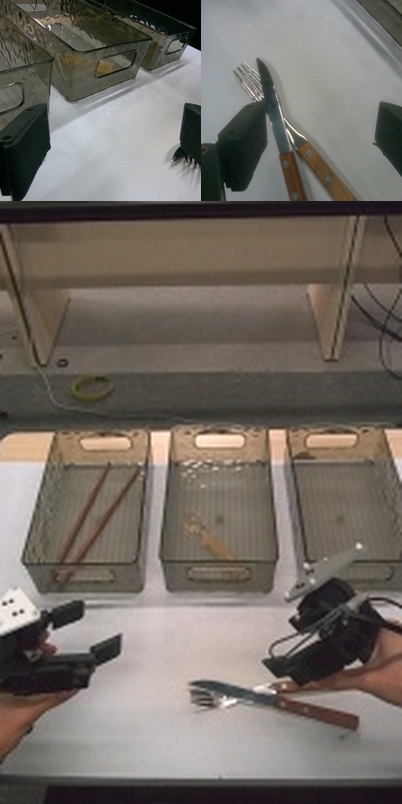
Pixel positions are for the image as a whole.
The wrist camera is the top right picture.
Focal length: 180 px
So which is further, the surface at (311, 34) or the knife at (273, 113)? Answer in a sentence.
From the camera's viewpoint, the farther of the surface at (311, 34) and the knife at (273, 113) is the surface at (311, 34).
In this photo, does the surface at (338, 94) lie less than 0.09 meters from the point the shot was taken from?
nope
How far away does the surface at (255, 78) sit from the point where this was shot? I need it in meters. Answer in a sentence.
The surface at (255, 78) lies at roughly 0.205 meters from the camera.
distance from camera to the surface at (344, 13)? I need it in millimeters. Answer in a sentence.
The surface at (344, 13) appears at a camera distance of 214 millimeters.
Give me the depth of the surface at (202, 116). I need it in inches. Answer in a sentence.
The surface at (202, 116) lies at roughly 7.9 inches from the camera.
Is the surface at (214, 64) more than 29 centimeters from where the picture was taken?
nope
